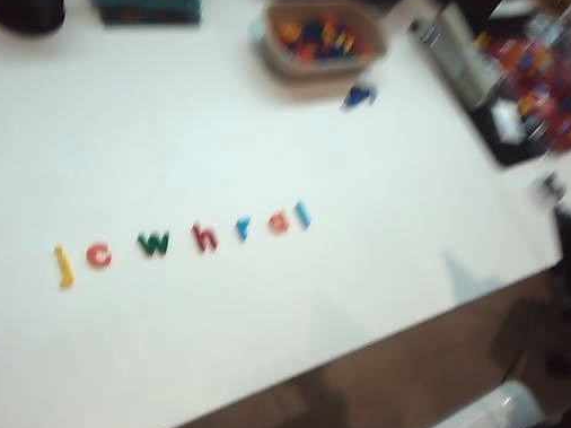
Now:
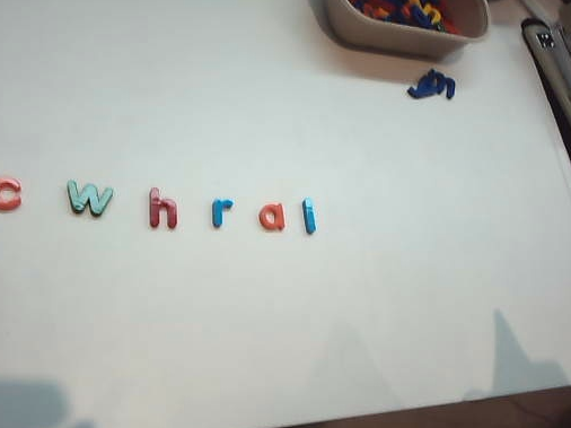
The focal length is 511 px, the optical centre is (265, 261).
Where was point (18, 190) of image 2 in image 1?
[107, 249]
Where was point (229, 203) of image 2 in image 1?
[248, 220]
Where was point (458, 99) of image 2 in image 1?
[378, 102]
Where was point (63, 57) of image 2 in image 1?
[102, 145]
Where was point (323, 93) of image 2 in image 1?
[285, 121]
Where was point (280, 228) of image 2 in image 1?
[286, 229]
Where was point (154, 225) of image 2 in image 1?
[201, 251]
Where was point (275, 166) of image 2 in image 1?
[268, 186]
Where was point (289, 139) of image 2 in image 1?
[271, 163]
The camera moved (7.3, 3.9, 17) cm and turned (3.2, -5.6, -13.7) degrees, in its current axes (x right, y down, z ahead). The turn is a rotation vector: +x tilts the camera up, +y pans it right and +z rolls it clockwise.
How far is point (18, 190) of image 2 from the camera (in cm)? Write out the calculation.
Match in image 1: (107, 249)
Lens distortion: small
Without the rotation = (107, 249) rotated by (-3.2, 5.6, 13.7) degrees = (164, 247)
Disparity in x = 164 - 18 = 146 px
Pixels from centre = 164 - 265 = -101 px
Depth = (focal length * move right - pixels from centre * move ahead) / disparity = (511 * 7.3 - (-101) * 17) / 146 = (3730.3 - (-1717)) / 146 = 5447.3 / 146 = 37.3 cm
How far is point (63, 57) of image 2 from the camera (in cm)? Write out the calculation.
Match in image 1: (102, 145)
Lens distortion: small
Without the rotation = (102, 145) rotated by (-3.2, 5.6, 13.7) degrees = (184, 149)
Disparity in x = 184 - 63 = 121 px
Pixels from centre = 184 - 265 = -81 px
Depth = (focal length * move right - pixels from centre * move ahead) / disparity = (511 * 7.3 - (-81) * 17) / 121 = (3730.3 - (-1377)) / 121 = 5107.3 / 121 = 42.2 cm
